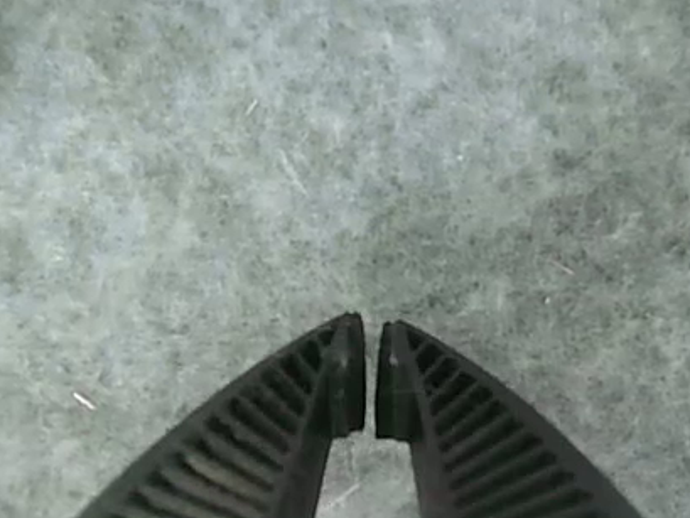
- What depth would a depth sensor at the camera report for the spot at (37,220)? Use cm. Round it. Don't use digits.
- fourteen centimetres
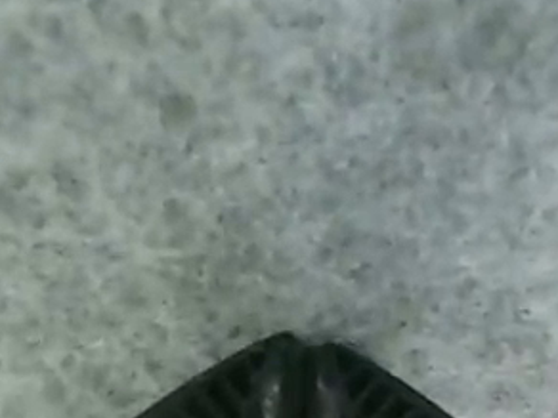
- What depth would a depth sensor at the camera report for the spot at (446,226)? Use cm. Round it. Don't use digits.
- fourteen centimetres
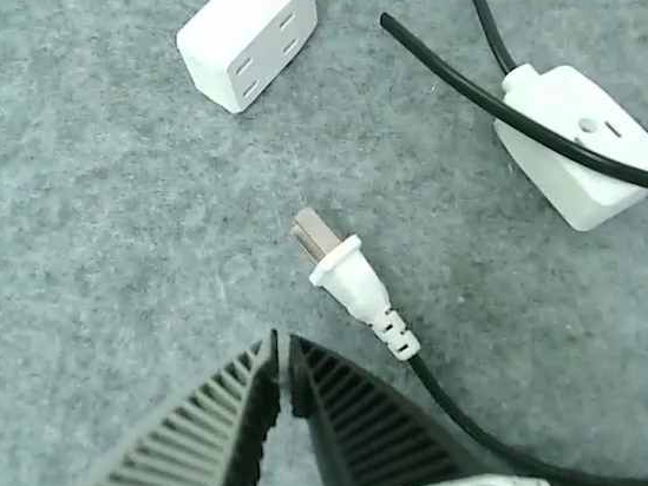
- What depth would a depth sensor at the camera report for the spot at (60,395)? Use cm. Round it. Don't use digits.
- fourteen centimetres
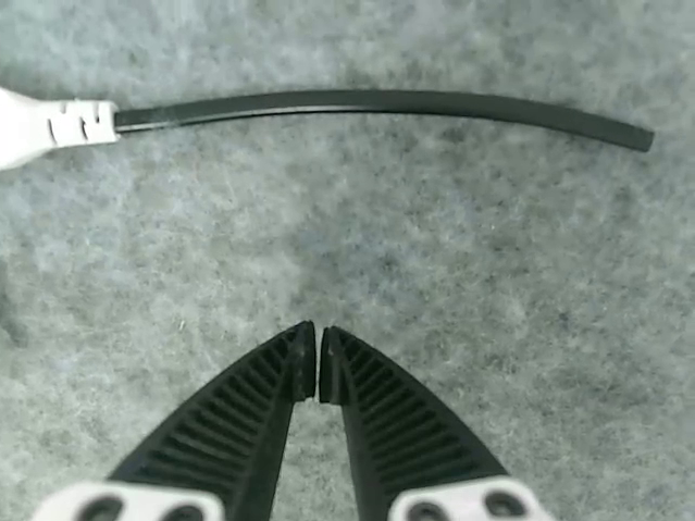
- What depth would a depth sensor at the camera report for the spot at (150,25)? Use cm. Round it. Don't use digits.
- twelve centimetres
